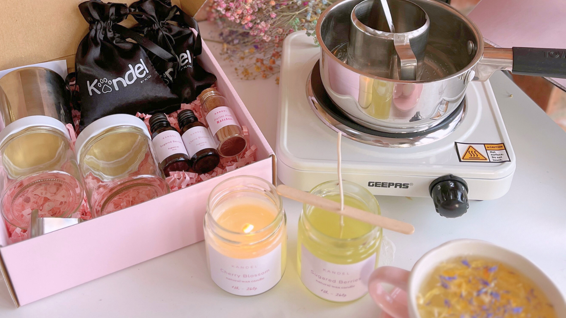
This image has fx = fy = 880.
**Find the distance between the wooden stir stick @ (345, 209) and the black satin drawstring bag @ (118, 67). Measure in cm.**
Roughly 29.9 cm

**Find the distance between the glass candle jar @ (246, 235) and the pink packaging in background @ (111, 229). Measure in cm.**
Roughly 11.0 cm

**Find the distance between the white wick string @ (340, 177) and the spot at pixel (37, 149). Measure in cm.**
Roughly 28.2 cm

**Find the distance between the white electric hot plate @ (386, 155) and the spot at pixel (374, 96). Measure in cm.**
Roughly 6.0 cm

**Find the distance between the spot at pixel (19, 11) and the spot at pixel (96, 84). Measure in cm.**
Roughly 11.7 cm

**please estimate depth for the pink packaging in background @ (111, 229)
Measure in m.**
Roughly 0.705 m

